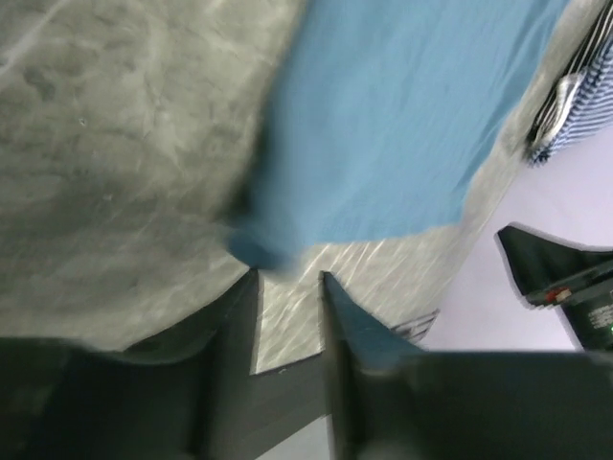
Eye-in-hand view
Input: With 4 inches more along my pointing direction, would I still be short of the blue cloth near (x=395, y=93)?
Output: yes
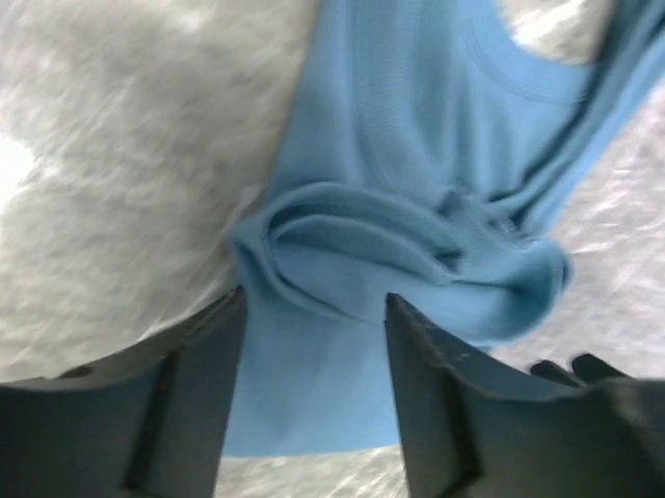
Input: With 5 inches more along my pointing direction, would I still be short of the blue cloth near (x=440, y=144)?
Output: no
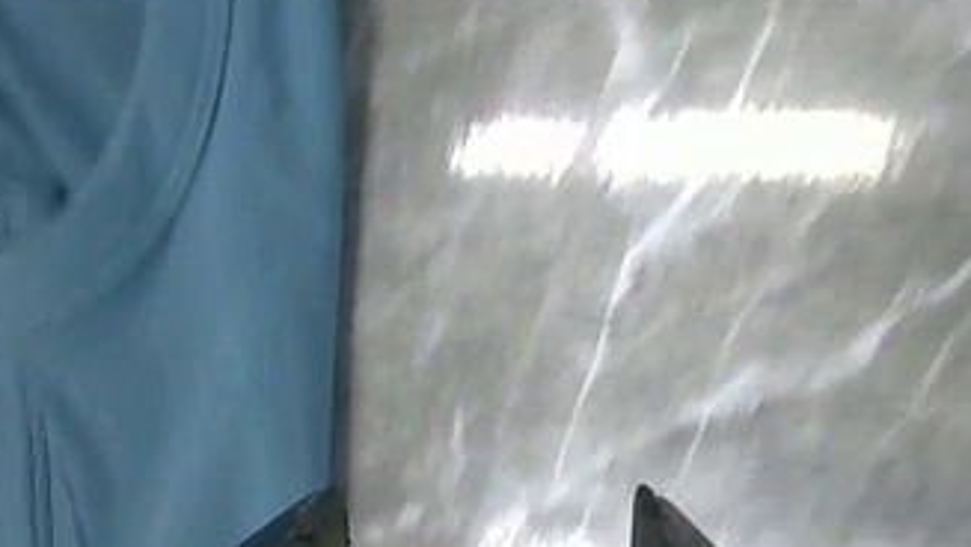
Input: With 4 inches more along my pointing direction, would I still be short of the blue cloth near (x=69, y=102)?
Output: yes
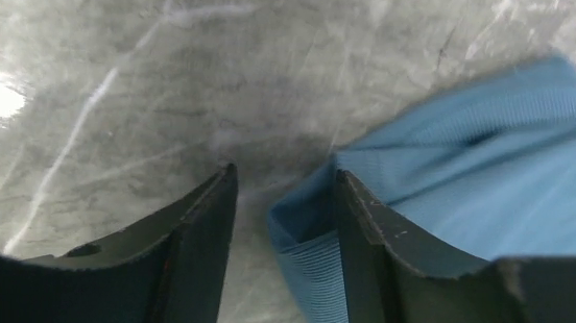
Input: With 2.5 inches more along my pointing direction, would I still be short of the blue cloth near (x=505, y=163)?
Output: no
